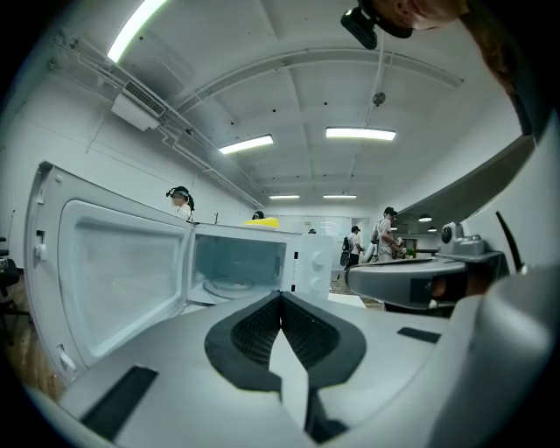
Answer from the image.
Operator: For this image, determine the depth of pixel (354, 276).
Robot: 10.5 centimeters
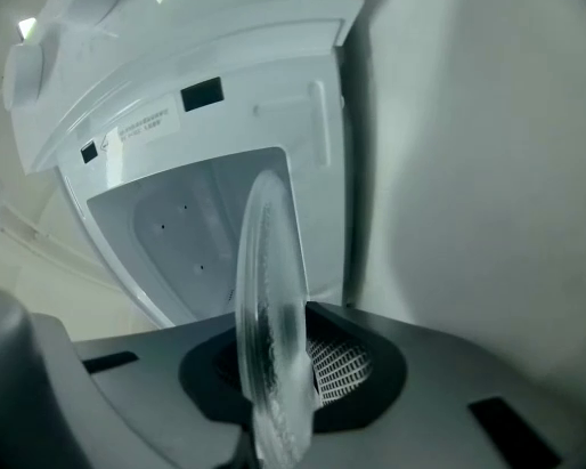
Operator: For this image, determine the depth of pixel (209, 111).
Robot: 6.6 centimeters
